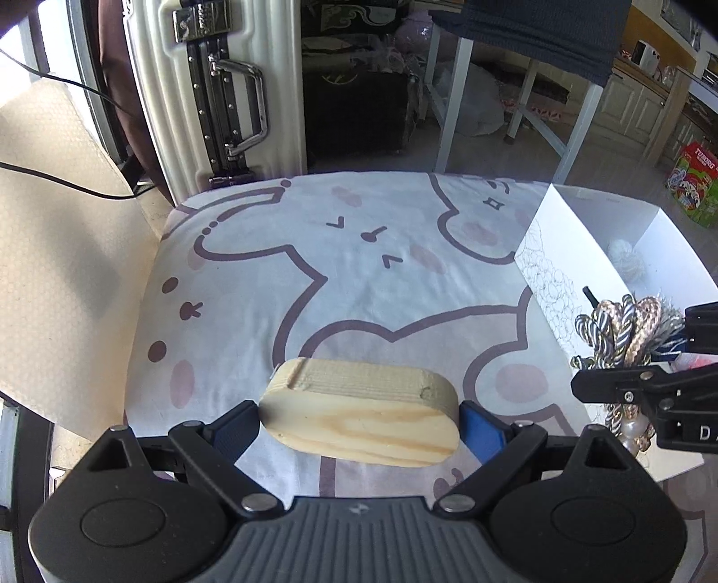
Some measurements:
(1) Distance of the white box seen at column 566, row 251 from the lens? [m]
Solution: about 0.286 metres
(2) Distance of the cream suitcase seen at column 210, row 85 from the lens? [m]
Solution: about 0.321 metres
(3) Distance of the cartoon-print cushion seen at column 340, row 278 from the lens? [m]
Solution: about 0.354 metres
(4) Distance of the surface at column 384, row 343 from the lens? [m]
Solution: about 0.314 metres
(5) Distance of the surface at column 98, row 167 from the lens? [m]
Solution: about 0.279 metres
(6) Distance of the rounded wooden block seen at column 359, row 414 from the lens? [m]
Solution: about 0.130 metres
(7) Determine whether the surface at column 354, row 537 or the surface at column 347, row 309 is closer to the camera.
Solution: the surface at column 354, row 537
